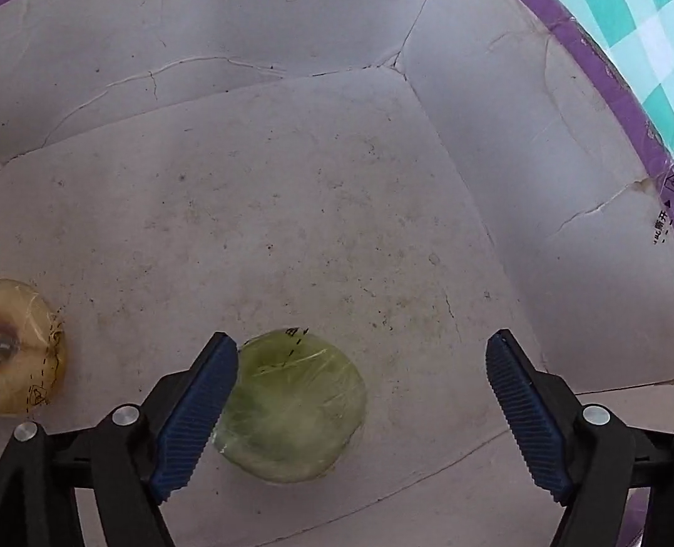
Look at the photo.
- From where this photo was taken, how far away is point 328,366?
- Along the camera's viewing axis, point 328,366 is 146 millimeters out.
- What distance is point 298,306 from the camera at?
- Seen from the camera, point 298,306 lies at a depth of 186 millimeters.
- What is the depth value of point 510,404?
- Point 510,404 has a depth from the camera of 93 millimeters.
- depth of point 316,221
- Point 316,221 is at a depth of 200 millimeters.
- Give an estimate of the distance between point 614,305 and point 510,404.
- The actual distance between point 614,305 and point 510,404 is close to 103 millimeters.
- In this picture, how far from the camera is point 531,40?
- In camera coordinates, point 531,40 has a depth of 144 millimeters.
- What's the camera's distance to point 659,302?
- In camera coordinates, point 659,302 has a depth of 123 millimeters.
